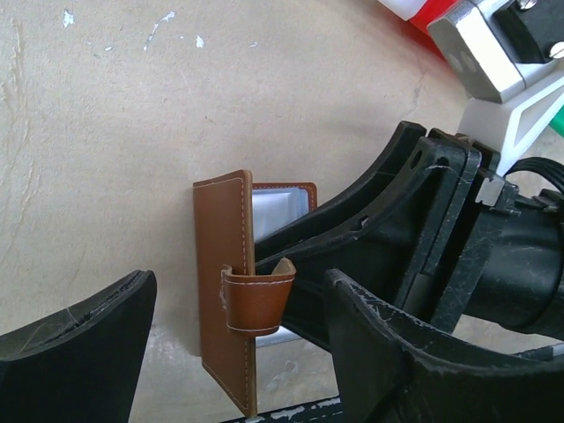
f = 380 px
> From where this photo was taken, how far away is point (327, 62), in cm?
Roughly 27.5 cm from the viewpoint.
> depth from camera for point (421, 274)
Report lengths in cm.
Maybe 15.2 cm.
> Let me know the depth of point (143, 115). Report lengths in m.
Estimated at 0.206 m.
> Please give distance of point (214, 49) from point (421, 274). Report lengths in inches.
I get 6.9 in.
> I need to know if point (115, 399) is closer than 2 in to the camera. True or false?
false
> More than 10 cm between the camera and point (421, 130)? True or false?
true
